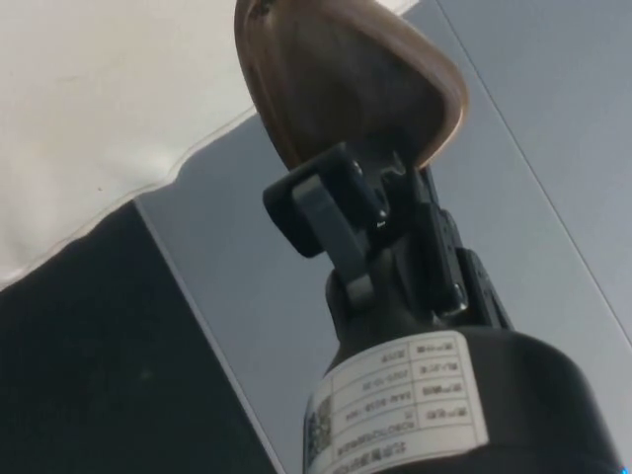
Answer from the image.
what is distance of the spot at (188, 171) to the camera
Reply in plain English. The spot at (188, 171) sits 1.45 m from the camera.
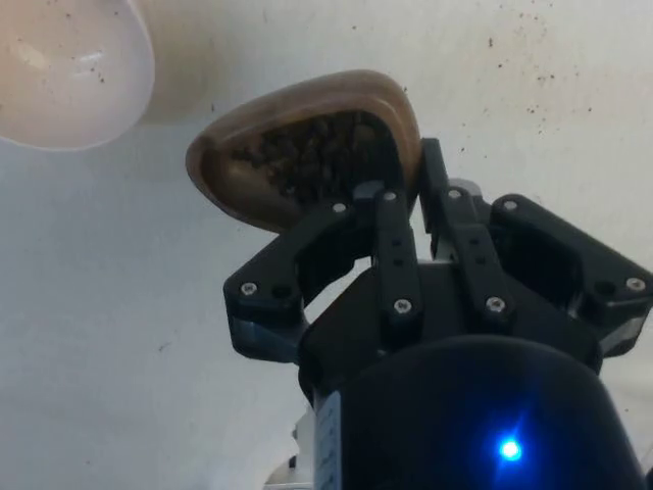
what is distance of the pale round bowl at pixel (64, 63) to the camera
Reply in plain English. The pale round bowl at pixel (64, 63) sits 0.38 m from the camera.
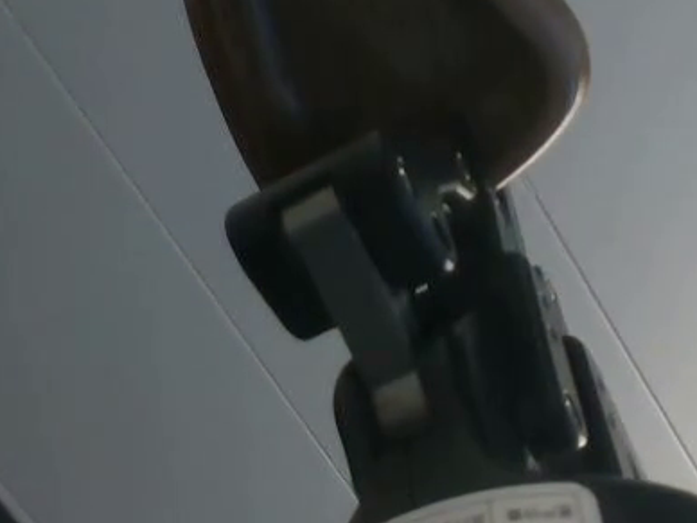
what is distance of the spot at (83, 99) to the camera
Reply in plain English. The spot at (83, 99) sits 1.34 m from the camera.
